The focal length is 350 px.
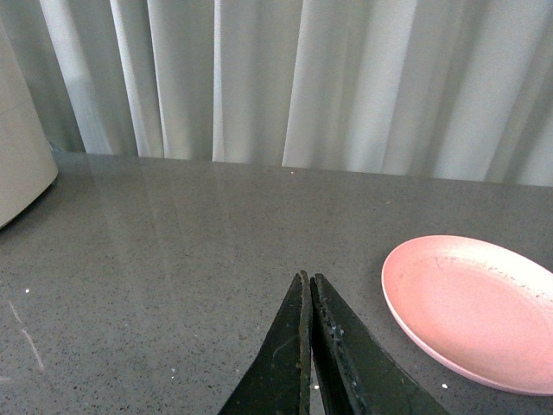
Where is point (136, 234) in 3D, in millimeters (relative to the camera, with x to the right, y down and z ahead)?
(-217, 34, 537)

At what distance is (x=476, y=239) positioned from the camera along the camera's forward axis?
0.479m

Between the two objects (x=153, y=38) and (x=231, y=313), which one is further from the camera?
(x=153, y=38)

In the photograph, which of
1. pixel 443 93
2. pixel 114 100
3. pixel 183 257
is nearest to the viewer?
pixel 183 257

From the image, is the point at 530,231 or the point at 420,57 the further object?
the point at 420,57

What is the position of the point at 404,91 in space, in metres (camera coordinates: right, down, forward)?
(0.237, -0.223, 0.631)

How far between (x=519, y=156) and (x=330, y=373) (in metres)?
0.795

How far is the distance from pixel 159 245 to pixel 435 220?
0.445m

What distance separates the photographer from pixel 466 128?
2.161ft

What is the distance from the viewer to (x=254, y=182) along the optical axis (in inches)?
27.50

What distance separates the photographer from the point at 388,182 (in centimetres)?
70.2

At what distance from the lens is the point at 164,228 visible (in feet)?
1.809

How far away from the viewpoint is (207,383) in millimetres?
323

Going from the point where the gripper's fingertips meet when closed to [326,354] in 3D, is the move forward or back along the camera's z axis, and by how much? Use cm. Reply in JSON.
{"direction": "back", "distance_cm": 2.4}

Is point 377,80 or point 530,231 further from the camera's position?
point 377,80

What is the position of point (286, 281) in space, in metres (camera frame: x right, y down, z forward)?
(0.013, 0.089, 0.446)

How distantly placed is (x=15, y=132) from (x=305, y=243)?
487 millimetres

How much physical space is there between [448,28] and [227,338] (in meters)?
0.602

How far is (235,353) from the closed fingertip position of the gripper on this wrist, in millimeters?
283

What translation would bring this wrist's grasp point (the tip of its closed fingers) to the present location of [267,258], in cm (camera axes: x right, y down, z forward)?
(-2.1, 4.3, 38.6)

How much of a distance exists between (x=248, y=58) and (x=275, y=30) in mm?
67

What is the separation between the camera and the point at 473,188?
2.234 feet

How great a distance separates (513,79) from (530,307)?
1.331 ft

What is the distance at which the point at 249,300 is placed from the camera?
417mm

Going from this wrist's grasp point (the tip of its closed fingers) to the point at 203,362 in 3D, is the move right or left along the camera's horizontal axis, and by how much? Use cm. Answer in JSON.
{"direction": "left", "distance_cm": 8.1}

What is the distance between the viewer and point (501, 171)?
0.708 metres

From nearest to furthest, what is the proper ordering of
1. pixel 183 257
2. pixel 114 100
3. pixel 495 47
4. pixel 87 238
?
pixel 183 257 → pixel 87 238 → pixel 495 47 → pixel 114 100
